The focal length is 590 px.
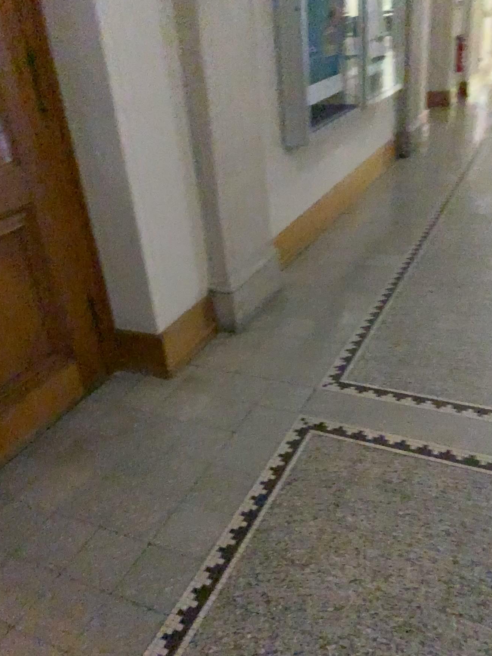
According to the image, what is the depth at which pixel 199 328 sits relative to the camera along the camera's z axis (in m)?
3.07

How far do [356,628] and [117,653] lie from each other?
2.12 ft

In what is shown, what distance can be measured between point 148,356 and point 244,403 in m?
0.53

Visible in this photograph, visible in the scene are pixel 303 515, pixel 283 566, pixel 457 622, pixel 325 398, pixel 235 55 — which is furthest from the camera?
pixel 235 55

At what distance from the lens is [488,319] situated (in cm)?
301

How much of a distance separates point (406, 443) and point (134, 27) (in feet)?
6.39

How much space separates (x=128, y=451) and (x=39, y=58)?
1541mm

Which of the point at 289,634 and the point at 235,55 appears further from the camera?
the point at 235,55

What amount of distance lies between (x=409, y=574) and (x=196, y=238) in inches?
73.3

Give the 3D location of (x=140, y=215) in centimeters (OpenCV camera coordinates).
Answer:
(-45, -48, 254)

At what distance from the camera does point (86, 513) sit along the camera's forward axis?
2.08 m

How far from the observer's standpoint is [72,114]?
93.0 inches

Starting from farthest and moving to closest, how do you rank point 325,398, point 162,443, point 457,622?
point 325,398, point 162,443, point 457,622

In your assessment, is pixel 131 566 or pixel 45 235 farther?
pixel 45 235

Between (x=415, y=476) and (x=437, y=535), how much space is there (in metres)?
0.27

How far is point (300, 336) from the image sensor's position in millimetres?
3057

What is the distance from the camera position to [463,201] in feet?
15.5

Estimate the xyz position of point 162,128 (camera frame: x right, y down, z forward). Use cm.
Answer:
(-37, -89, 265)

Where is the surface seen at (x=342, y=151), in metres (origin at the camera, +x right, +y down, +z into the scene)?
(0.81, -1.48, 4.99)

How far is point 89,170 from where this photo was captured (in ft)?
8.10

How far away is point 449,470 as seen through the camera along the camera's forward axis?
6.80 ft

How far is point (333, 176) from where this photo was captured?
4.86 m

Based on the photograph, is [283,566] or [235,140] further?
[235,140]
